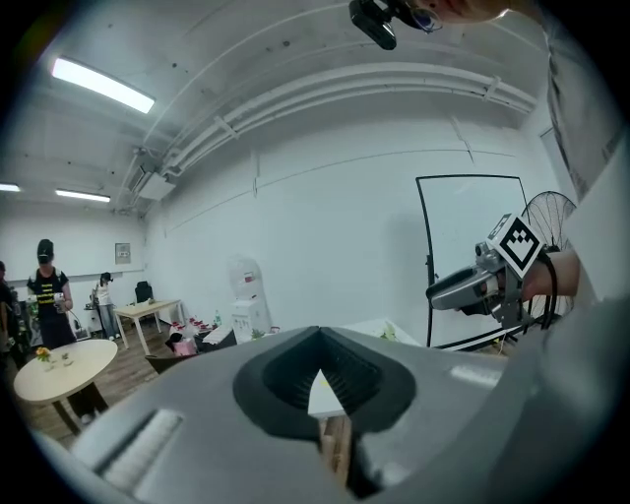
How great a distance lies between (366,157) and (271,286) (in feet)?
5.510

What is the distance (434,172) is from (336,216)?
106.3cm

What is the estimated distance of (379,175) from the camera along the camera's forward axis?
4.082 feet

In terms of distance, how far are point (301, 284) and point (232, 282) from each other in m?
0.719

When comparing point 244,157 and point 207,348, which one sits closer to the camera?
point 207,348

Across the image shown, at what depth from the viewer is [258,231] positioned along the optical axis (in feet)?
5.273

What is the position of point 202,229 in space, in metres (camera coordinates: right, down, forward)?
(-1.733, -0.353, 1.903)

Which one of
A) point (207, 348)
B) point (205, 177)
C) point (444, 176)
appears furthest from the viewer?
point (205, 177)

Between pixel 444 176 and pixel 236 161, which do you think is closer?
pixel 444 176

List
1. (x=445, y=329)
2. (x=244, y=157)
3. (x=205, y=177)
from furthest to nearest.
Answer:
(x=205, y=177), (x=244, y=157), (x=445, y=329)

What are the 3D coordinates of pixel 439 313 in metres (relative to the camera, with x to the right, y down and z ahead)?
(1.156, 0.572, 1.111)

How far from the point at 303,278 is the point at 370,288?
0.652 meters

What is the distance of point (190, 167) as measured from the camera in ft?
6.765

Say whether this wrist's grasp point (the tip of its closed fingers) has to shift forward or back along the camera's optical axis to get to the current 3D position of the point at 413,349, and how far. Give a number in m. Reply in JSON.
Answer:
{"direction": "back", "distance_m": 0.047}

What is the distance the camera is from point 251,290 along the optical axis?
1485 millimetres

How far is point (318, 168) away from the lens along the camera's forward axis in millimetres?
1402

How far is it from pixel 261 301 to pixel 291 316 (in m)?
0.377

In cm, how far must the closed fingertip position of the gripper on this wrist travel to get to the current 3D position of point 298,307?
148.9

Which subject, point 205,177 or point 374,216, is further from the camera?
point 205,177

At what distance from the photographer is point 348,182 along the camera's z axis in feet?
4.347

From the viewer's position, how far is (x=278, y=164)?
1.531 m

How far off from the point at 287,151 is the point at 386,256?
5.109 feet

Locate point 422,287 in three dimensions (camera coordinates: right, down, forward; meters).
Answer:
(0.957, 0.316, 1.162)

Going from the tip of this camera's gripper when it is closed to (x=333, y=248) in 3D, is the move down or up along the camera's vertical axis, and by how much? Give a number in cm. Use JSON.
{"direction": "up", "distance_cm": 9.6}

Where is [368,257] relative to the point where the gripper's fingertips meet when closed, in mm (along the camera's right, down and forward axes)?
(456, -15, 1185)

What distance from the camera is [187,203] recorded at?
204.4 centimetres

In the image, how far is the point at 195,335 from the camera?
51.40 inches
